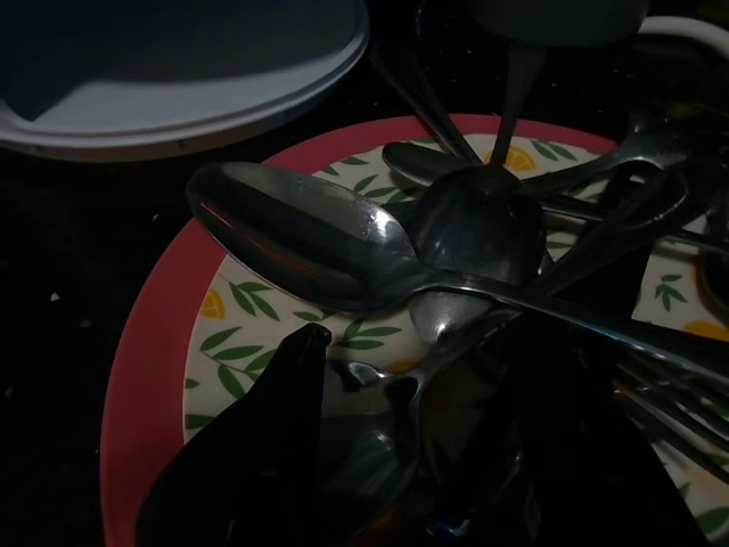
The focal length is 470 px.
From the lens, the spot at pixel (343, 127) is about 19 centimetres away.
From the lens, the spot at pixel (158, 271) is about 14 centimetres away.
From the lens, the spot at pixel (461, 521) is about 10 centimetres away.
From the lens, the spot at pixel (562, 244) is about 14 centimetres away.
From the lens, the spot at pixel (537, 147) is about 18 centimetres away.
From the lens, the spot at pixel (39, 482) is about 11 centimetres away.
